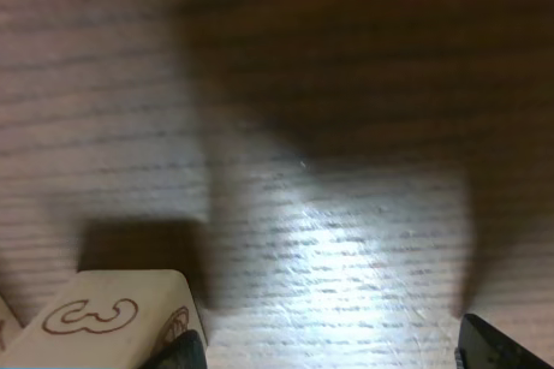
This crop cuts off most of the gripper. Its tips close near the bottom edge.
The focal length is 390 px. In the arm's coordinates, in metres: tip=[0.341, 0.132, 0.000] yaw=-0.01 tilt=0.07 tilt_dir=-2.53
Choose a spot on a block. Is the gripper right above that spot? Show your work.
Block: pixel (121, 311)
Where the gripper would land: (321, 324)
Gap right in the image ≈ -0.043 m
Gap up in the image ≈ 0.016 m
Image right, in the arm's axes = (cos(yaw), sin(yaw)) = (cos(-0.01), sin(-0.01)) = (1.000, -0.010)
Image up, in the arm's axes = (-sin(yaw), cos(yaw)) = (0.010, 1.000)
Move = gap right · image right + gap up · image up = -0.043 · (1.000, -0.010) + 0.016 · (0.010, 1.000) = (-0.043, 0.016) m
New position = tip + move = (0.341, 0.132) + (-0.043, 0.016) = (0.298, 0.148) m
Distance to move = √((-0.043)² + 0.016²) = 0.046 m
Lined up (within 0.02 m)? 0.046 ≥ 0.02, so no
